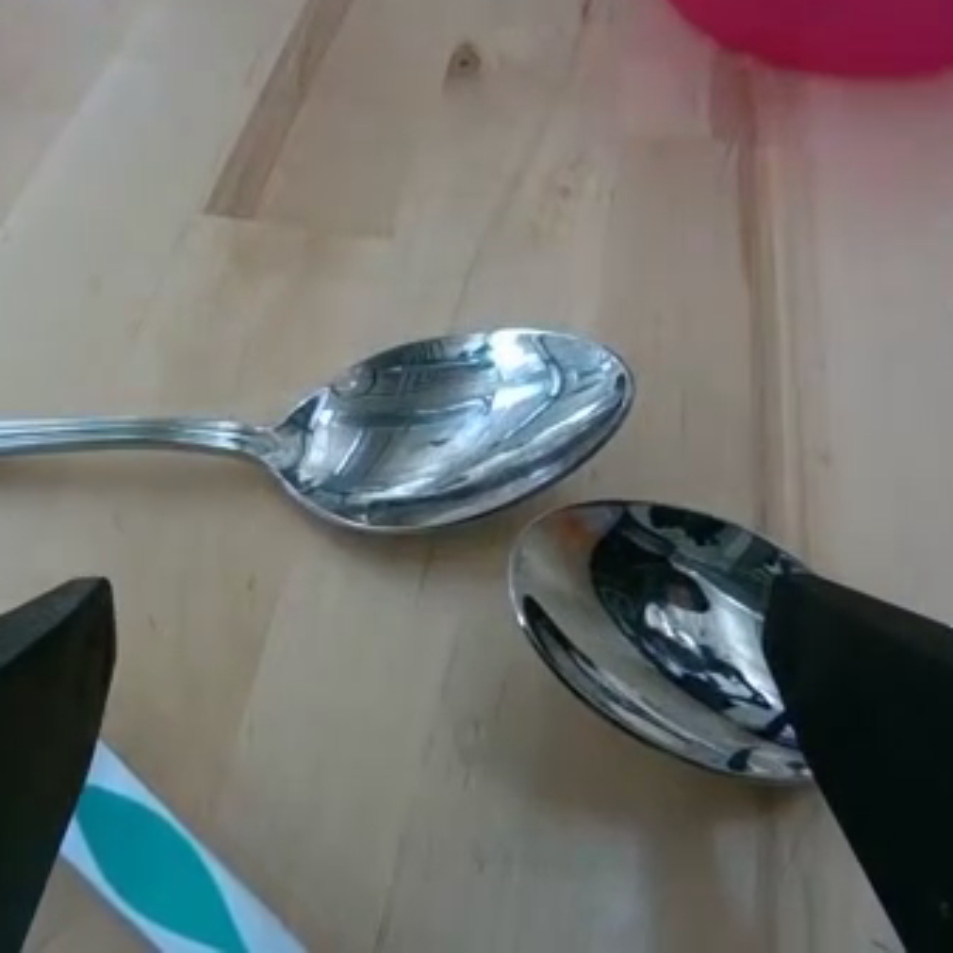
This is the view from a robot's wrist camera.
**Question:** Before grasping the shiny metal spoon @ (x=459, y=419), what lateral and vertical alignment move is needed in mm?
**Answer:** 6 to the right / 9 up

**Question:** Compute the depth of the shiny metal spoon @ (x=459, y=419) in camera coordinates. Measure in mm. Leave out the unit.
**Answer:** 151

